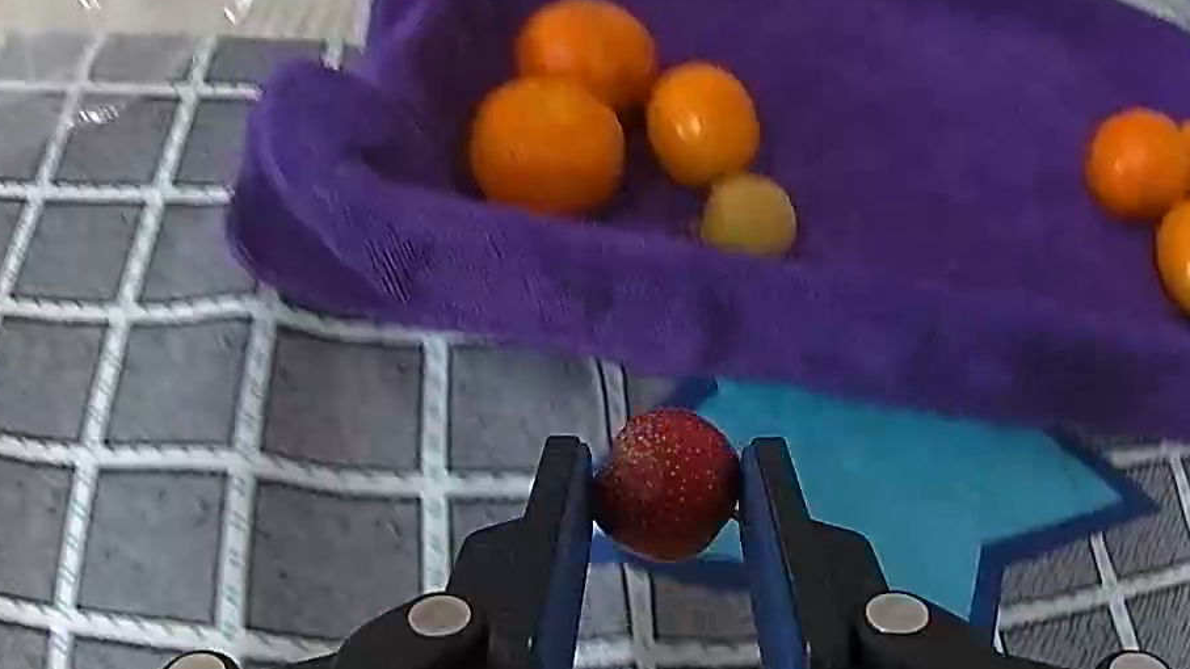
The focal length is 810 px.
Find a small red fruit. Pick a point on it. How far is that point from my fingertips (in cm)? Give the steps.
Where the fingertips would meet: pixel (662, 465), depth ≈ 13.1 cm
Small red fruit: pixel (667, 482), depth ≈ 11.5 cm
Forward = object depth - fingertip depth = 11.5 - 13.1 = -1.6 cm
Right of the fingertips ≈ 0.1 cm
Down from the fingertips ≈ -0.2 cm
Total distance = √(forward² + right² + down²) = √((-1.6)² + 0.1² + (-0.2)²) = 1.6 cm
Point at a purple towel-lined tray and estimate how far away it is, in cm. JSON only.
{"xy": [874, 55], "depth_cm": 29.6}
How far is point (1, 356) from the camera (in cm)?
15.2
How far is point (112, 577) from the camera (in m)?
0.130
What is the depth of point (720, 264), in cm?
17.4
